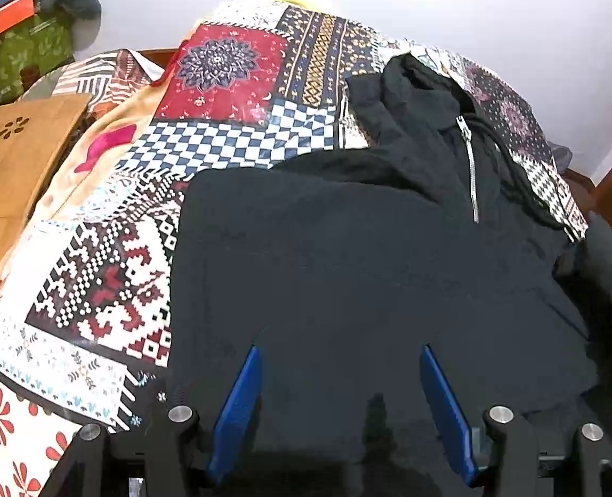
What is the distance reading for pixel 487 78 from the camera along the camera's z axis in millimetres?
566

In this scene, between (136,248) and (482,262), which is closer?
(136,248)

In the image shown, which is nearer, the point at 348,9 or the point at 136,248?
the point at 136,248

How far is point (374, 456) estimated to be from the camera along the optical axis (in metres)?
0.145

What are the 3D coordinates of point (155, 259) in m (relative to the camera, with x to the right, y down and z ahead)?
(-0.105, 0.006, 0.212)

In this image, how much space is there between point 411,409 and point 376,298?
7.9 centimetres

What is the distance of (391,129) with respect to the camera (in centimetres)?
30.7

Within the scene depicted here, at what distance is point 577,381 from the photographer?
0.191 m

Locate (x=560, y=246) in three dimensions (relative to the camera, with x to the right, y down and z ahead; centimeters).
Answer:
(31.6, -0.8, 32.0)

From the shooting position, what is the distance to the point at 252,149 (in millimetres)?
349

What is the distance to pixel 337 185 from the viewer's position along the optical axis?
0.874 ft

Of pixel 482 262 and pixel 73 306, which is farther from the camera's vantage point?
pixel 482 262

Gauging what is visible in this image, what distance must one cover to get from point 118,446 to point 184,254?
15.7cm

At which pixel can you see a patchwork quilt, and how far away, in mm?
[90,266], 188 mm

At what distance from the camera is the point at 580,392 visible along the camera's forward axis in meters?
0.183

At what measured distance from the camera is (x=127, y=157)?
0.320 metres

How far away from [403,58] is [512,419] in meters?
0.520

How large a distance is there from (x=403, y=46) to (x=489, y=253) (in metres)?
0.458
